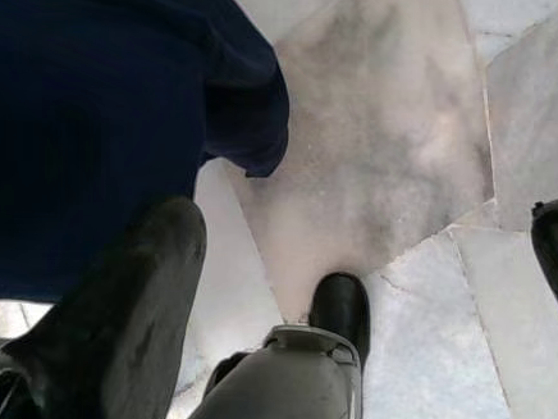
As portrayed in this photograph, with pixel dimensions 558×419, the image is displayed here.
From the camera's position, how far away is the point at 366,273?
0.621m

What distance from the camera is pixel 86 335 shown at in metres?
0.063

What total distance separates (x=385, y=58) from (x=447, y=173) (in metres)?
0.158

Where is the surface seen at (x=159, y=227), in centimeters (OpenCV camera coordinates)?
(-1.9, 0.3, 8.3)

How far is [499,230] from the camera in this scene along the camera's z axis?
0.594 m

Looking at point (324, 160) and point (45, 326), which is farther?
point (324, 160)

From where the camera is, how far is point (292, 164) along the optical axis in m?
0.634

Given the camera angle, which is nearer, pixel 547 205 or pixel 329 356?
pixel 547 205

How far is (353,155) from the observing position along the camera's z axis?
0.622 metres

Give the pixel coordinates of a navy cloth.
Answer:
[32,67]

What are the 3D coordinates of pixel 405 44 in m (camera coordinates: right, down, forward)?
(0.154, -0.202, 0.613)

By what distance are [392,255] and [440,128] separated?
0.162 metres

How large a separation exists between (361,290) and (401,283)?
0.048 m

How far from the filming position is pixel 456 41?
60.3 centimetres

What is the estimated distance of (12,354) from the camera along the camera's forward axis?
2.49 inches

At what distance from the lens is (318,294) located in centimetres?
61.7
